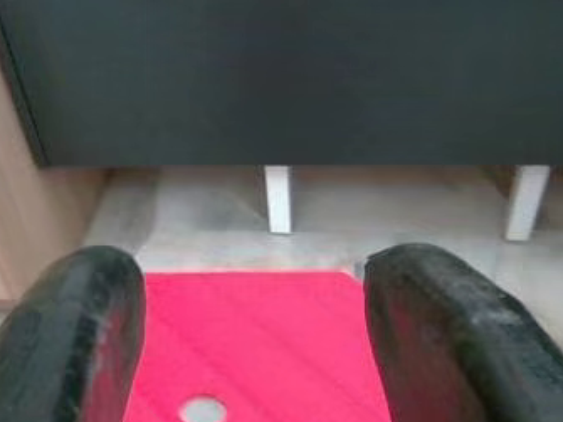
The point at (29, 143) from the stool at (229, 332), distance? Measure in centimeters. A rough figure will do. Approximately 66 centimeters.
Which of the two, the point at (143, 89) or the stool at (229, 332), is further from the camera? The farther one is the point at (143, 89).
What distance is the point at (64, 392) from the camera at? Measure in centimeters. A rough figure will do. Estimated at 6 centimeters.
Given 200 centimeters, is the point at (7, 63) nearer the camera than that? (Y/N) Y.
